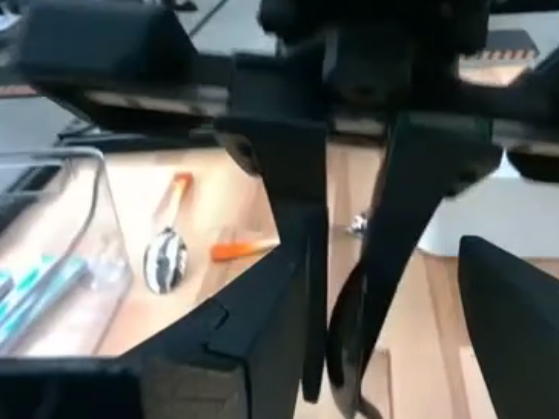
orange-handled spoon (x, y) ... [172, 254]
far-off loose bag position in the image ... Not in this picture
